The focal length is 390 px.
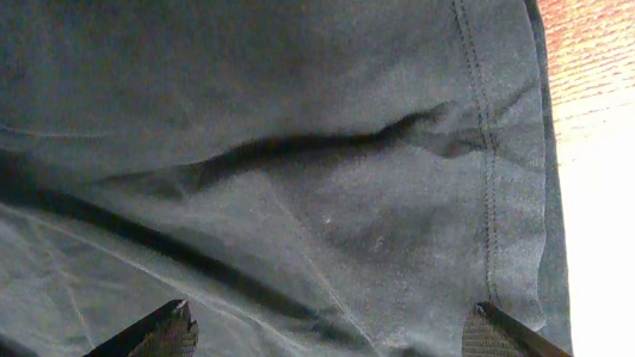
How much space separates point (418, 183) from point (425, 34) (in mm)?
64

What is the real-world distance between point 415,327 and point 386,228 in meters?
0.057

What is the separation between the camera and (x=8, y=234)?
0.971 feet

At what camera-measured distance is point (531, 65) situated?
0.147m

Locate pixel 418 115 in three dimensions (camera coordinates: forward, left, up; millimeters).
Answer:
(167, -44, 27)

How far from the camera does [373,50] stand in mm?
165

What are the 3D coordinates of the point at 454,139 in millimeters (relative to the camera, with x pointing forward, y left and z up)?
(166, -59, 17)

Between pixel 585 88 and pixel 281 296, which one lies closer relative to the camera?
pixel 585 88

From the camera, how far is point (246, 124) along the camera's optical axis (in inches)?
7.61

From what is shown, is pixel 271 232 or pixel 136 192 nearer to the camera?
pixel 271 232

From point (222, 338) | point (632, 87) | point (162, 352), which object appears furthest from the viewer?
point (222, 338)

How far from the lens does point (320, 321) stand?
22.0 centimetres

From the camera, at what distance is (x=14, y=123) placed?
0.839 feet

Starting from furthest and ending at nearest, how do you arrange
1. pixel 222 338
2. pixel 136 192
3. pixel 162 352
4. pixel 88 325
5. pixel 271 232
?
pixel 88 325, pixel 222 338, pixel 136 192, pixel 271 232, pixel 162 352

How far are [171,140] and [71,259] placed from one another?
0.145m

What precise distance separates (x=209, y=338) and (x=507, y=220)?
20.2 cm

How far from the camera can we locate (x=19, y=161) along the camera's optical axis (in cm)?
26.4

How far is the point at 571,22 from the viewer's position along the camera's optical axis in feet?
0.458

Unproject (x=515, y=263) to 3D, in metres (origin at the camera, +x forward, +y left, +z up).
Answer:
(0.173, -0.090, -0.039)

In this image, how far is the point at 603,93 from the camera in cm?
14.3

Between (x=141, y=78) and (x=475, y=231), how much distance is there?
18.8 cm

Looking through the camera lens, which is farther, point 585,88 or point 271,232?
point 271,232
